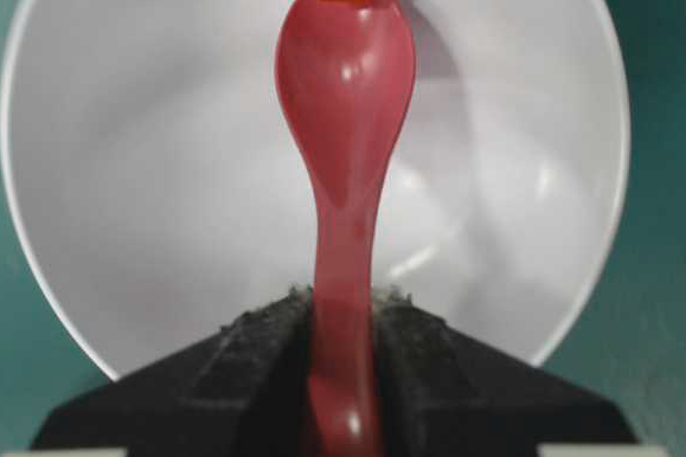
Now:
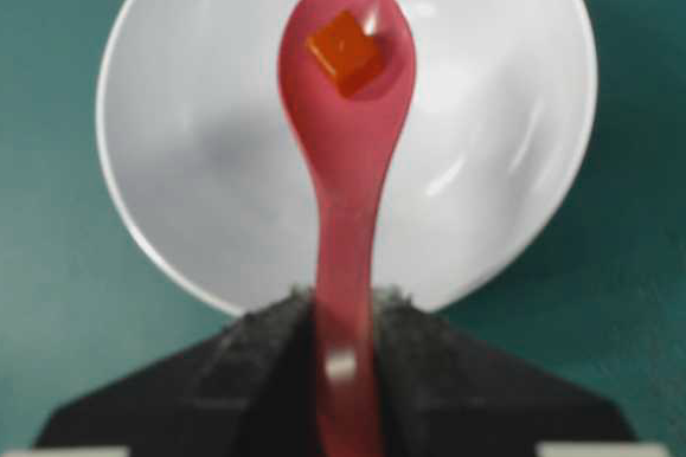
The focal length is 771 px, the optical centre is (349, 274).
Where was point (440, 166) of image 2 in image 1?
[422, 185]
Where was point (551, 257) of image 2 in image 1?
hidden
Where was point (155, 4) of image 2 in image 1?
[55, 32]
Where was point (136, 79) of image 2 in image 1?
[44, 132]
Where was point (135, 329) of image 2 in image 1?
hidden
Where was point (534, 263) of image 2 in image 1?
hidden
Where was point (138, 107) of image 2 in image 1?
[50, 164]
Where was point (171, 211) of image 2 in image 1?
[107, 282]
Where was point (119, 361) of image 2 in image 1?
[70, 374]
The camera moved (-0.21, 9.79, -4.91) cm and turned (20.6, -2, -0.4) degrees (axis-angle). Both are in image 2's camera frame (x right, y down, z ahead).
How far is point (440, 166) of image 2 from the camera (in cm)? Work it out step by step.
Same point in image 1: (422, 185)
Lens distortion: small
With the camera's turn undone = (422, 185) rotated by (-20.6, 2, 0.4) degrees = (451, 467)
Shift in y = 467 - 166 = 301 px
Pixels from centre = 467 - 274 = 193 px
Depth = (focal length × move down - pixels from centre × move ahead) / shift = (771 × 9.79 - 193 × (-4.91)) / 301 = (7548.09 - (-947.63)) / 301 = 8495.72 / 301 = 28.2 cm
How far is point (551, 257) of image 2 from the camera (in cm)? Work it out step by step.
Same point in image 1: hidden, so can't triangulate
Depth ≈ 27.9 cm
